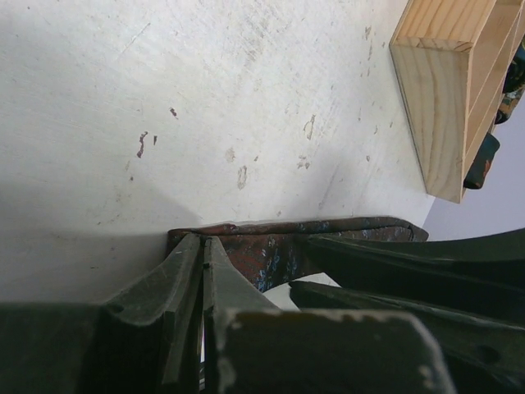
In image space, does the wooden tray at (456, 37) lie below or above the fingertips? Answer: The wooden tray at (456, 37) appears above the fingertips in the image.
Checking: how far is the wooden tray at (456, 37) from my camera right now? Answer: Approximately 9 inches.
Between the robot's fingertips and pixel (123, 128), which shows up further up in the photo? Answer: Pixel (123, 128) is further up in the photo.
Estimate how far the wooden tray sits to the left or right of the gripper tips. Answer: 6 inches to the right or so.
